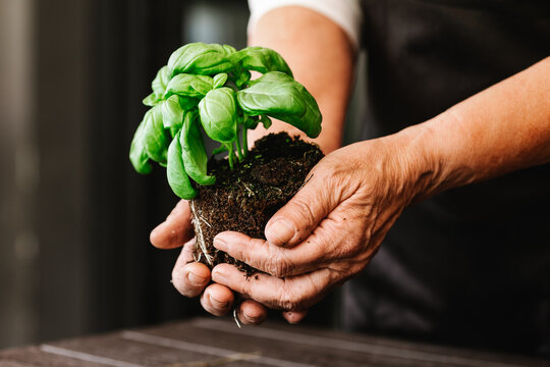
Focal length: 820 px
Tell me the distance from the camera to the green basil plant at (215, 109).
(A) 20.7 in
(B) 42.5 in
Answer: (A) 20.7 in
